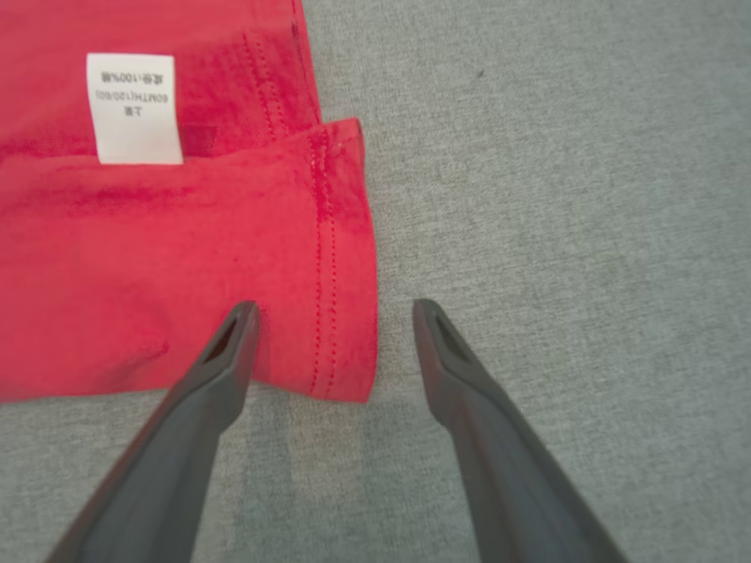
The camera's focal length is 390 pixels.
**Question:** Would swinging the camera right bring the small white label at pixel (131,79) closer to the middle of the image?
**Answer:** no

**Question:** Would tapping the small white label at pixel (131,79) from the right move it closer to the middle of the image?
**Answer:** no

